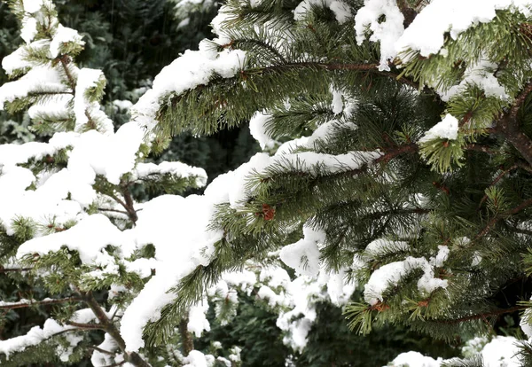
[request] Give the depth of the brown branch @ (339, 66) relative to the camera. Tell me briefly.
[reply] It's 5.2 ft away.
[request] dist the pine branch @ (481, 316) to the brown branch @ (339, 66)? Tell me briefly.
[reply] Looks like 2.1 ft.
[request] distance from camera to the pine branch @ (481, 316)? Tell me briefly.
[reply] The depth is 5.8 ft.
